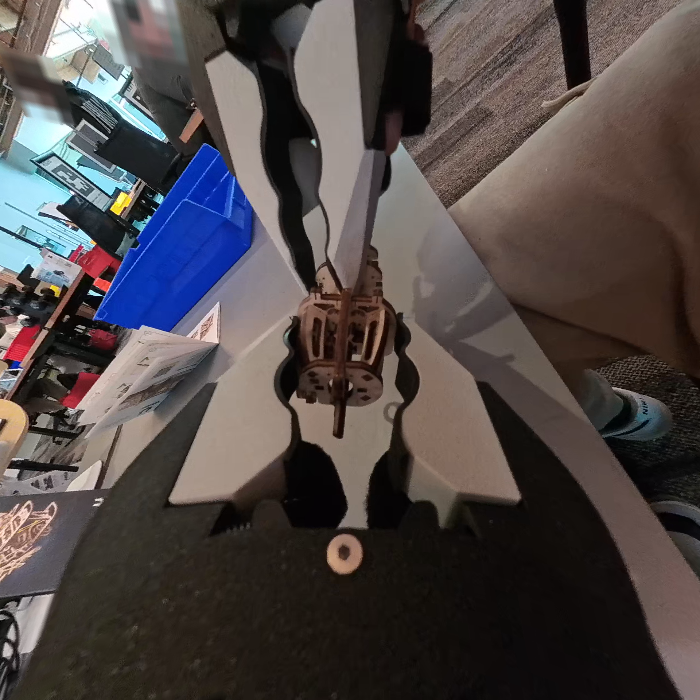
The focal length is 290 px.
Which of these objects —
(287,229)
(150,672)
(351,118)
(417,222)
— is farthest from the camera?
(417,222)

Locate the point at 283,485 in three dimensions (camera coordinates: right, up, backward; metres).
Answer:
(-0.016, -0.033, -0.071)

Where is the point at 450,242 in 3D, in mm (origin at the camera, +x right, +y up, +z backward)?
(67, 72, -197)

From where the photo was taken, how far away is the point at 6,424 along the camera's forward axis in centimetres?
40.0

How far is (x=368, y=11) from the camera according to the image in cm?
8.7

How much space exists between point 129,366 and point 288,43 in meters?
0.32

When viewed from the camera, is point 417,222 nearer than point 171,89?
Yes

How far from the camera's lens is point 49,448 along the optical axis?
4.28 meters

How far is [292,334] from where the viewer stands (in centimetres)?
12.3

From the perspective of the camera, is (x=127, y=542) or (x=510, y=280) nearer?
(x=127, y=542)

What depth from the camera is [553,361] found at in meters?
0.21

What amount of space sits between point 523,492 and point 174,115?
206.2 centimetres

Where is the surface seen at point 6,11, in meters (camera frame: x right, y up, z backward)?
(-5.365, 5.291, -4.590)

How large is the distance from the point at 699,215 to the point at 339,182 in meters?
0.19

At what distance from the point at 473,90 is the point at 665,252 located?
1666mm

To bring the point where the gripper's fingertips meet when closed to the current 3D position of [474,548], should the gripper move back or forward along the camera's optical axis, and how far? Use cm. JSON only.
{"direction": "back", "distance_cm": 10.2}

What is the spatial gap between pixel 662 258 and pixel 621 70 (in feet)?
0.41

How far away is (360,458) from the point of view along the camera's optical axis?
17.4 cm

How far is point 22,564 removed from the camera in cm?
29.7

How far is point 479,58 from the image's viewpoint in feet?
4.62

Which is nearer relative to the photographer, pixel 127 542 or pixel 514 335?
pixel 127 542

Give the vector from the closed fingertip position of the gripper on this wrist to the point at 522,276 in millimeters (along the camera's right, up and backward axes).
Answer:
(115, 35, -43)

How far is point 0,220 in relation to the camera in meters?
4.71

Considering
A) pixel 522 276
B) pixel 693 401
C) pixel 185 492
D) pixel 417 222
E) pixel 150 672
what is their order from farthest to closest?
1. pixel 693 401
2. pixel 417 222
3. pixel 522 276
4. pixel 185 492
5. pixel 150 672

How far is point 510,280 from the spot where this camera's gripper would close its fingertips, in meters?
0.12

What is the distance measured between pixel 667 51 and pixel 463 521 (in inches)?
11.20

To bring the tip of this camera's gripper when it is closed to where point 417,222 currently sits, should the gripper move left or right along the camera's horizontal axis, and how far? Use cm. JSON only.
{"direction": "right", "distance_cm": 5.3}
